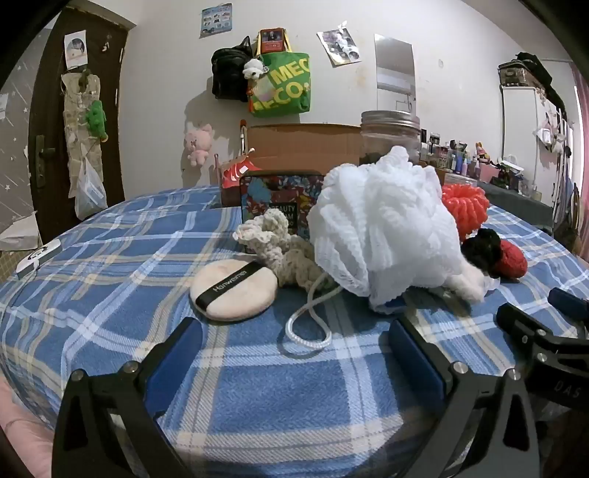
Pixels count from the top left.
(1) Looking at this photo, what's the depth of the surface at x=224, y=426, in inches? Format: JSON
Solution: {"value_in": 2.5}
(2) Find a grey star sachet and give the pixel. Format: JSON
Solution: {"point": null}
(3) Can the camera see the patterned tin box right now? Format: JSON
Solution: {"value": true}
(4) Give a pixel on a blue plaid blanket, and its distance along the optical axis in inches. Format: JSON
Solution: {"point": [147, 257], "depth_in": 7.0}
